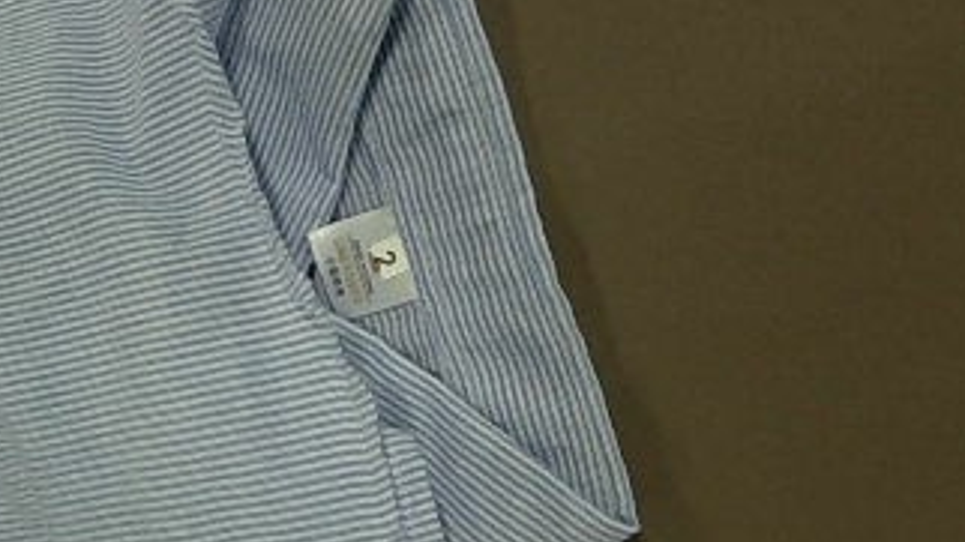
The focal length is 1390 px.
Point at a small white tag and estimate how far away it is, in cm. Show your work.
Position in the image: (364, 268)
Edge pixels: (350, 220), (375, 309)
Apparent size = sqrt((375 - 350)^2 + (309 - 220)^2) = 92 px
Physical size: about 2.5 cm
Distance from the camera = focal length * physical size / apparent size = 1390 * 2.5 / 92 = 37.8 cm
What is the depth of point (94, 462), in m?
0.363
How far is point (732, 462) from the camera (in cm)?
33.6
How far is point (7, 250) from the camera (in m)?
0.375
